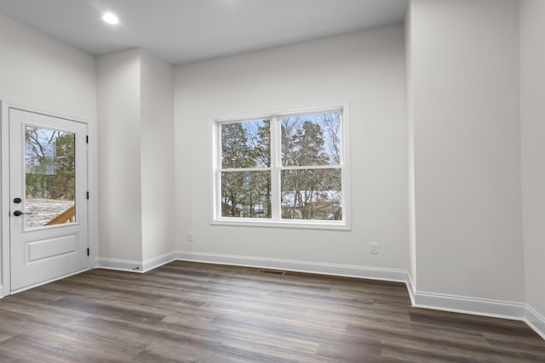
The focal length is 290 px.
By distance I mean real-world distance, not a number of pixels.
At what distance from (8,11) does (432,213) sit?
482 cm

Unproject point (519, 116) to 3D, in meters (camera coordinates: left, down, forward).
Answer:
(-2.09, -0.56, 2.44)

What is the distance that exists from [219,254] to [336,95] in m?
2.78

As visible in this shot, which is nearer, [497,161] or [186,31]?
[497,161]

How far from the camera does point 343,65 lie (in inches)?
143

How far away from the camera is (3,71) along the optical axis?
3.15 meters

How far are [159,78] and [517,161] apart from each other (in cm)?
441

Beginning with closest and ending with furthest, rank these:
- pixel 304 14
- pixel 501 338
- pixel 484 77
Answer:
pixel 501 338 → pixel 484 77 → pixel 304 14

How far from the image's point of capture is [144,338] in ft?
7.21

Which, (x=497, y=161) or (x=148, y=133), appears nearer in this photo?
(x=497, y=161)

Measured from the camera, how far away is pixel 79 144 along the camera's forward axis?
3947 millimetres

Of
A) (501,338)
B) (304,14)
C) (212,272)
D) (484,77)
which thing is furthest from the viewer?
(212,272)

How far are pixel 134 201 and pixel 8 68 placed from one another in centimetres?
201

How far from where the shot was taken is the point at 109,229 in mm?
4129

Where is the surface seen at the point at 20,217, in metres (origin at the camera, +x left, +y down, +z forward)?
(2.87, 0.41, 3.29)

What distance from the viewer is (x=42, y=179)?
11.6 feet

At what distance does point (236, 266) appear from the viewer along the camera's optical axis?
4.11 m

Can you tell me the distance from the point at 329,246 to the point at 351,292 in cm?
73

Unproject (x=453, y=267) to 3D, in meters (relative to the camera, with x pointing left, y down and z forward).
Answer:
(-1.63, 0.77, 2.59)

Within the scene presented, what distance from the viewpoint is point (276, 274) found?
373cm

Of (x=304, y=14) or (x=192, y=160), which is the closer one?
(x=304, y=14)

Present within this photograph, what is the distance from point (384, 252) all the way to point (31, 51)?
4846 mm

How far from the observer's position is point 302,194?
3973 mm
